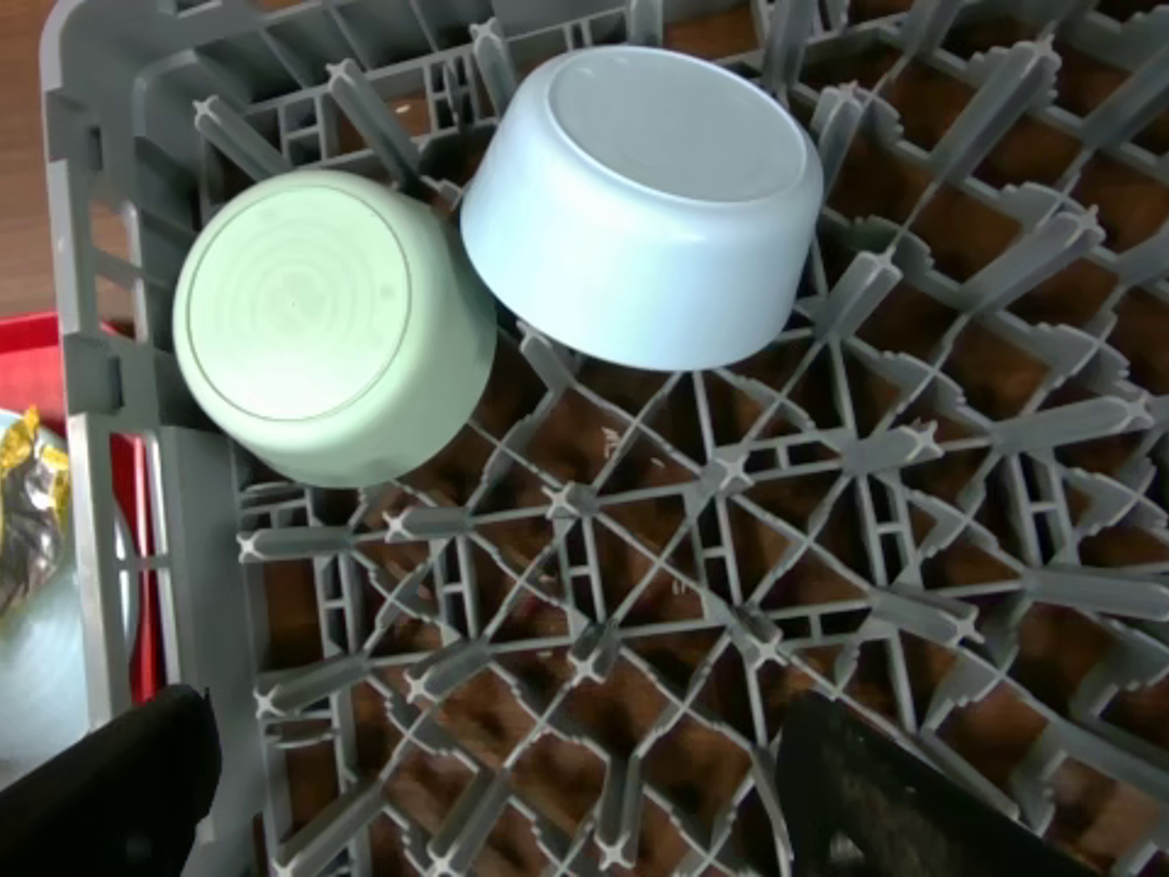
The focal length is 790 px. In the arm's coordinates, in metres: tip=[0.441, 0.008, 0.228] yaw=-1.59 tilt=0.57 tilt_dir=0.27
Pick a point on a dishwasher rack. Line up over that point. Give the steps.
Dishwasher rack: pixel (887, 488)
Where the gripper would land: (594, 592)
Offset right in the image ≈ 0.109 m
Offset up in the image ≈ 0.040 m
Image right, in the arm's axes = (cos(yaw), sin(yaw)) = (cos(-1.59), sin(-1.59)) = (-0.019, -1.000)
Image up, in the arm's axes = (-sin(yaw), cos(yaw)) = (1.000, -0.019)
Move = offset right × image right + offset up × image up = 0.109 × (-0.019, -1.000) + 0.040 × (1.000, -0.019) = (0.038, -0.110) m
Goal = tip + move = (0.441, 0.008) + (0.038, -0.110) = (0.479, -0.102) m
Distance to move = √(0.038² + (-0.110)²) = 0.116 m
Already lined up (within 0.02 m)? 0.116 ≥ 0.02, so no
